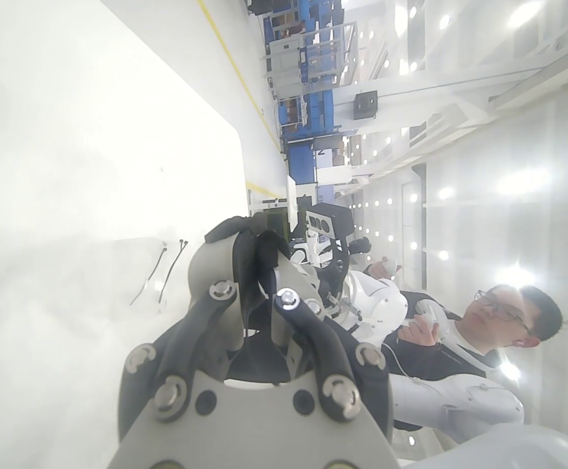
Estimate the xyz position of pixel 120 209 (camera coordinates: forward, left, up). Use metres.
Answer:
(0.259, 0.202, 0.030)

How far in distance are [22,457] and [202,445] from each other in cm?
24.0

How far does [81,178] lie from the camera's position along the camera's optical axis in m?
0.214

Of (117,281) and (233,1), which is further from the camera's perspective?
(233,1)

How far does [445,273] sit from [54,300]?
7323 mm

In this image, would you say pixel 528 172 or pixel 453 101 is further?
pixel 453 101

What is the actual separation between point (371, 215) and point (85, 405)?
23.737ft

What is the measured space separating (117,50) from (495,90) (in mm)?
7194

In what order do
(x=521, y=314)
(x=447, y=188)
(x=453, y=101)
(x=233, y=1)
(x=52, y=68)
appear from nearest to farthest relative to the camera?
(x=52, y=68)
(x=521, y=314)
(x=233, y=1)
(x=453, y=101)
(x=447, y=188)

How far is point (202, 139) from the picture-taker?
0.488 m

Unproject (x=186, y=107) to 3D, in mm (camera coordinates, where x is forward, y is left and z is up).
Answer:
(433, 195, 247)

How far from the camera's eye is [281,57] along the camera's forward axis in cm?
481.2

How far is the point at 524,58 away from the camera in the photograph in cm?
486.8

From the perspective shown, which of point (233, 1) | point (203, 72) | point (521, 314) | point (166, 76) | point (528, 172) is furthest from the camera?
point (528, 172)

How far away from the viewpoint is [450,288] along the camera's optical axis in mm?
5972

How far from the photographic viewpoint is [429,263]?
6531mm

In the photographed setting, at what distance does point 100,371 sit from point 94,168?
21.8 centimetres

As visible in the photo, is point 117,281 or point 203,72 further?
point 203,72

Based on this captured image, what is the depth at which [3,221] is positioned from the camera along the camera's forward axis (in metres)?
0.151

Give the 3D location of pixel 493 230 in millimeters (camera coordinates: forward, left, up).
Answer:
(5225, -4281, 59)

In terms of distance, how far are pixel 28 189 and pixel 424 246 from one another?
7.455 m

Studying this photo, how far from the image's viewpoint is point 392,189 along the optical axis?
6643 mm

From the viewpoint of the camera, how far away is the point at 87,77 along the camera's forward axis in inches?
9.06
